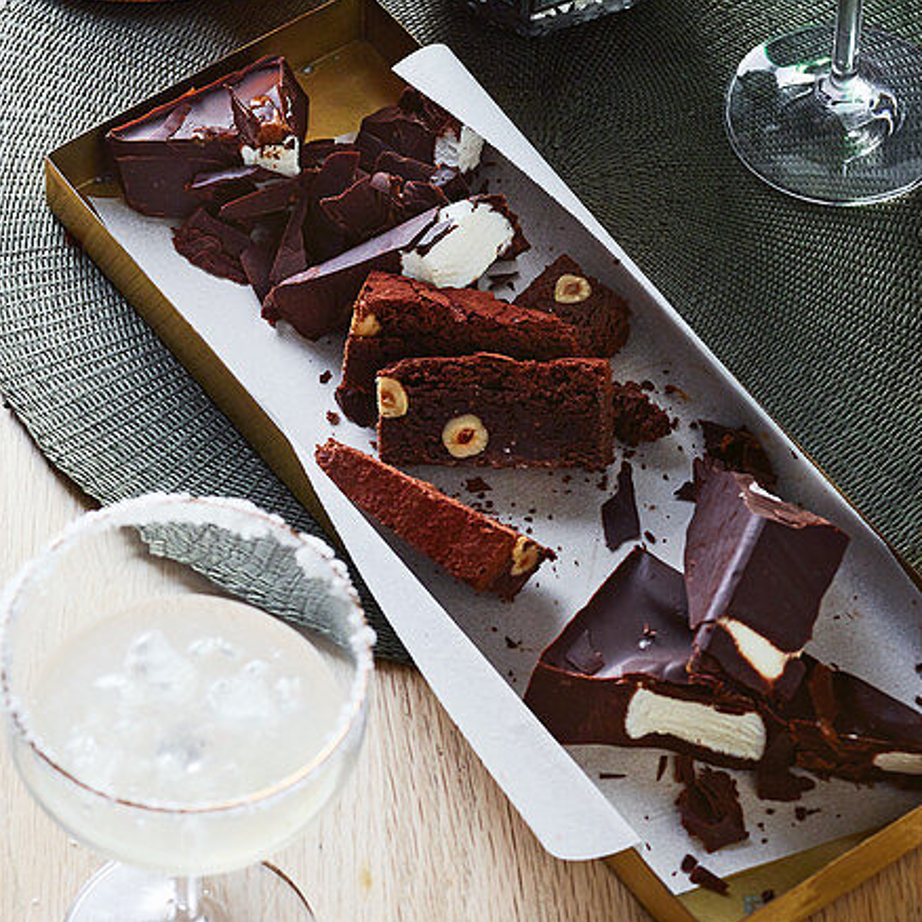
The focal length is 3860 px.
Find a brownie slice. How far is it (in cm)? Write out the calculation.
Position in the image: (645, 678)
Endpoints: (560, 630), (786, 760)
Span in pixels = sqrt((786 - 560)^2 + (760 - 630)^2) = 261 px
Physical span: about 7.2 cm
Distance = focal length * physical span / span in pixels = 3860 * 7.2 / 261 = 106.5 cm
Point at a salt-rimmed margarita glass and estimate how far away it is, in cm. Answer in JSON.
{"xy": [186, 760], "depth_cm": 99.4}
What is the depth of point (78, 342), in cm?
117.5
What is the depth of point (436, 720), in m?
1.09
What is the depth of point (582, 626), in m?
1.07
